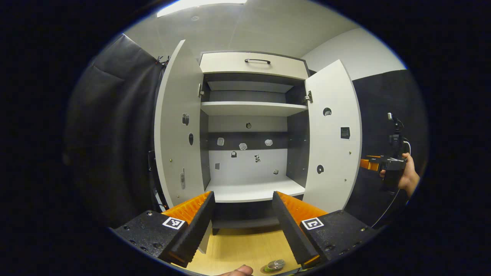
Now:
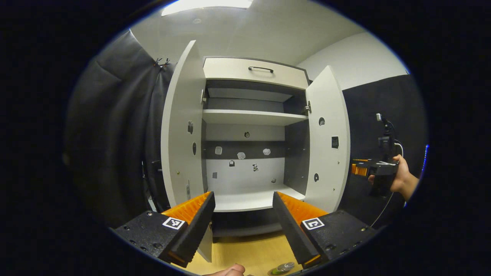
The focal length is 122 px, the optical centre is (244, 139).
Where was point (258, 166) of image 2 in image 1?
[260, 157]
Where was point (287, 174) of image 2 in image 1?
[289, 166]
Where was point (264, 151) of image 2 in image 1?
[266, 142]
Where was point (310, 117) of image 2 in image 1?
[310, 107]
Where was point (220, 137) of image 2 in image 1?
[222, 129]
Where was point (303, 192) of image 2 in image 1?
[304, 185]
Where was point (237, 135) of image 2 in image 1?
[239, 126]
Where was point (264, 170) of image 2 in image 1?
[266, 161]
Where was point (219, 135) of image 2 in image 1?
[222, 127]
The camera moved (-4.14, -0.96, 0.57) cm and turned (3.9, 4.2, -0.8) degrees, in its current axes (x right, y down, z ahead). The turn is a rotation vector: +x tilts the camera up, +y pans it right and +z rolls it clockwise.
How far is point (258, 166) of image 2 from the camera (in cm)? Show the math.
Same point in image 1: (260, 157)
Lens distortion: small
Corrected for the turn = (260, 157) rotated by (-3.9, -4.2, 0.8) degrees = (251, 166)
Parallax in x = 251 − 258 = -7 px, too small to triangulate
Depth ≈ 70.7 cm
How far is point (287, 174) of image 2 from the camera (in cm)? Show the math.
Same point in image 1: (289, 166)
Lens distortion: too large to triangulate
Depth ≈ 69.7 cm
